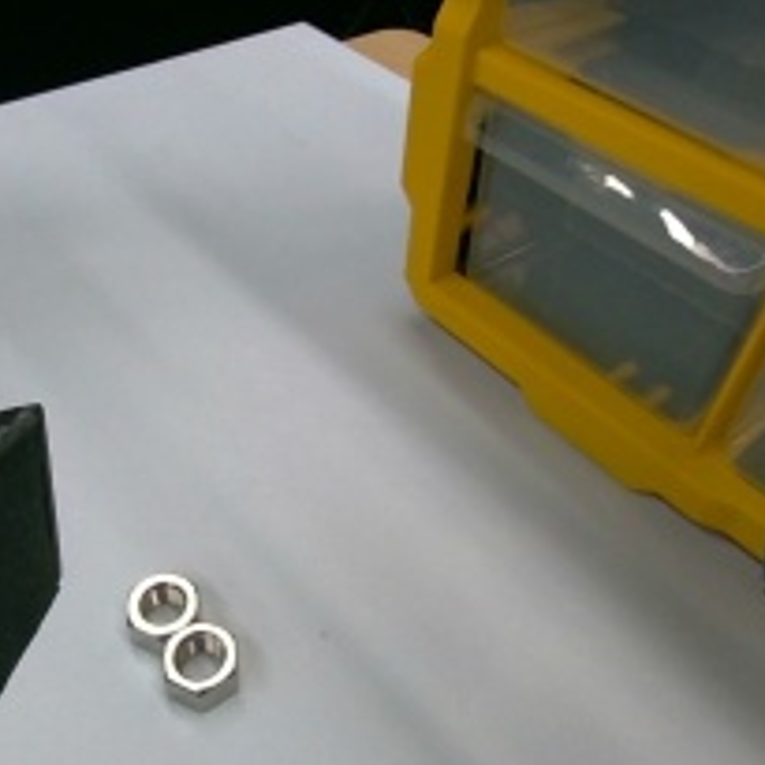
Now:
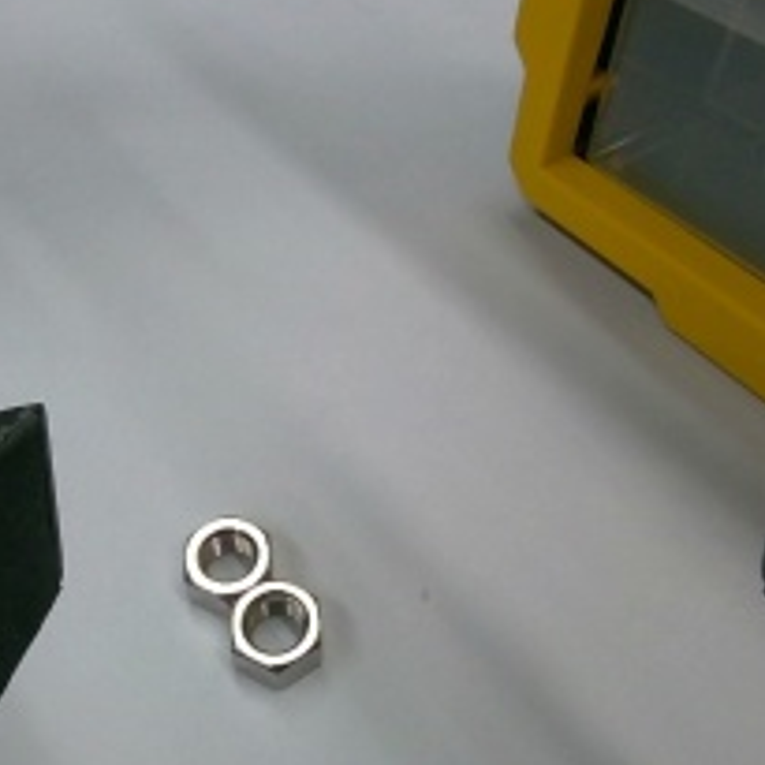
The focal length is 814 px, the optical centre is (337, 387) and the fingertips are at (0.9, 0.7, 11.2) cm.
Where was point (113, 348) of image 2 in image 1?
[70, 434]
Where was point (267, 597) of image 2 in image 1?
[194, 637]
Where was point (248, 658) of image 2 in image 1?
[177, 685]
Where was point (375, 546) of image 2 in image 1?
[284, 595]
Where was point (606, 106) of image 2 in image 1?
[477, 234]
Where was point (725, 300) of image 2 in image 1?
[573, 391]
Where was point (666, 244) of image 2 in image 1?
[527, 346]
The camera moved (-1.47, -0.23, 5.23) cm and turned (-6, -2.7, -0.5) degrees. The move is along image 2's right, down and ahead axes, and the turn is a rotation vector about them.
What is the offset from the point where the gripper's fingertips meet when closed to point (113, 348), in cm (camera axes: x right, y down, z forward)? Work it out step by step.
In image 1: (70, 434)
Lens distortion: small
Without the rotation = (70, 434) rotated by (6, 2.7, 0.5) degrees = (112, 346)
Shift in y = 346 - 348 = -2 px, too small to triangulate
Estimated depth ~ 24.8 cm
Right of the camera = (x - centre x) * depth / focal length = (113 - 337) * 24.8 / 814 = -6.8 cm
Down from the camera = (y - centre y) * depth / focal length = (348 - 387) * 24.8 / 814 = -1.2 cm
From the fingertips = (right, down, depth) - fingertips = (-6.8, -1.2, 24.8) - (0.9, 0.7, 11.2) = (-7.7, -1.9, 13.6) cm
Is that point where the fingertips would close? no
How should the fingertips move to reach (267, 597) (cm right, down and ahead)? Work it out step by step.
In image 1: (194, 637)
Lens distortion: small
Without the rotation = (194, 637) rotated by (6, 2.7, 0.5) degrees = (235, 544)
Shift in y = 544 - 597 = -53 px
Pixels from centre = 544 - 387 = 157 px
Depth = (focal length * move down - pixels from centre * move ahead) / shift = (814 * (-0.23) - 157 * 5.23) / (-53) = (-187.22 - 821.11) / (-53) = -1008.33 / (-53) = 19.0 cm
Right of the camera = (x - centre x) * depth / focal length = (267 - 337) * 19.0 / 814 = -1.6 cm
Down from the camera = (y - centre y) * depth / focal length = (597 - 387) * 19.0 / 814 = 4.9 cm
From the fingertips = (right, down, depth) - fingertips = (-1.6, 4.9, 19.0) - (0.9, 0.7, 11.2) = (-2.5, 4.2, 7.8) cm
Is that point where the fingertips would close? no
